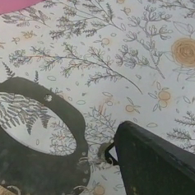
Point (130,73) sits 43 cm from the camera.
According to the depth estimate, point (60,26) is 45 cm from the camera.
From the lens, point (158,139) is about 13 cm away.
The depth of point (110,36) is 45 cm.
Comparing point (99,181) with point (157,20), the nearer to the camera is point (99,181).
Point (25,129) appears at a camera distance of 39 cm.
